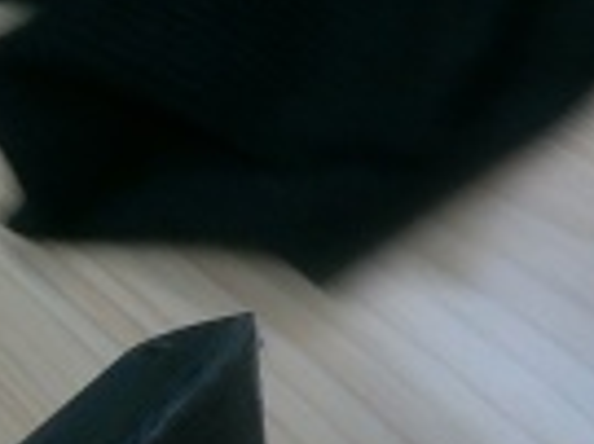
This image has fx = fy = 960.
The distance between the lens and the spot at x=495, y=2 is 0.19 m.
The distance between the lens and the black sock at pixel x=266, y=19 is 0.19 m.
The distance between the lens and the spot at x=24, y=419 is 0.18 m.
